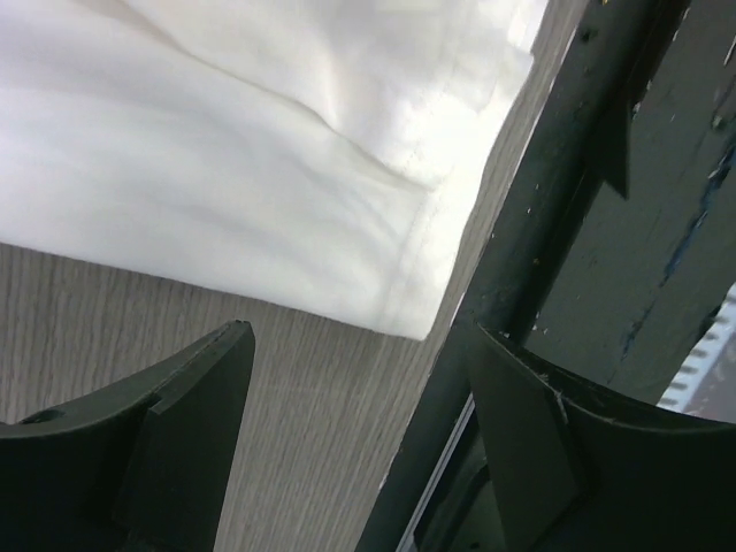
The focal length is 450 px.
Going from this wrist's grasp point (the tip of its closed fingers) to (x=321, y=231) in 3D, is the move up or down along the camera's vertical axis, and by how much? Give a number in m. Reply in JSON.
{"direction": "up", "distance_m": 0.037}

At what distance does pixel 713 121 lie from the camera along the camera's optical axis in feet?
0.66

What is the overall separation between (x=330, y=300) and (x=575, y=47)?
15.1 centimetres

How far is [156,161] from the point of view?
0.517 ft

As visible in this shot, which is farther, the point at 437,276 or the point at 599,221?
the point at 599,221

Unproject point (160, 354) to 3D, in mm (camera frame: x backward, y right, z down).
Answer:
(-184, -86, 31)

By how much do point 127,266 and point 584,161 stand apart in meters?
0.20

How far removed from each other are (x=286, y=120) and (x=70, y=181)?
77 mm

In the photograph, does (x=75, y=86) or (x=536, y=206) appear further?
(x=536, y=206)

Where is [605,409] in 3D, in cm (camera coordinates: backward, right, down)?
(-7.7, 4.1, 2.3)

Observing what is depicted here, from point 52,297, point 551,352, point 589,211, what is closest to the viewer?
point 52,297

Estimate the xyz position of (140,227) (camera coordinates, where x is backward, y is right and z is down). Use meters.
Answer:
(-0.164, -0.083, -0.019)

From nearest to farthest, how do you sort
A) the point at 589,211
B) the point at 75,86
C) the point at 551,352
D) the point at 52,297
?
the point at 75,86 < the point at 52,297 < the point at 589,211 < the point at 551,352

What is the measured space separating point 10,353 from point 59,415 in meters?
0.13

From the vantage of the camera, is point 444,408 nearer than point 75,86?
No

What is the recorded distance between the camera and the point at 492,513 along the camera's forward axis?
0.847 feet

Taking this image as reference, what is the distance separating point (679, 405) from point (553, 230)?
14.0 centimetres

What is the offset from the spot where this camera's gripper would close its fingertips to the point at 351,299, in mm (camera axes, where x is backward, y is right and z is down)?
(-35, -4, -10)

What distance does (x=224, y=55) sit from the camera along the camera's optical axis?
148 millimetres

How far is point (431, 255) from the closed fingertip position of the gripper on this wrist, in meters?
0.05

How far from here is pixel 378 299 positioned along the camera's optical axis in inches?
7.20

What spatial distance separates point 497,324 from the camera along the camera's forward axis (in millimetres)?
236

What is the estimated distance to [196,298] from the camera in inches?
7.05

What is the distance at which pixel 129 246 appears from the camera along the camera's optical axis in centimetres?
16.5

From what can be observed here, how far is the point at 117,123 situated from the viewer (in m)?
0.15

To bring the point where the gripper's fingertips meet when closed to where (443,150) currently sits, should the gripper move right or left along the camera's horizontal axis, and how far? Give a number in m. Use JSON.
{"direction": "right", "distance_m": 0.029}

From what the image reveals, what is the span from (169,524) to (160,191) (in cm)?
11.5
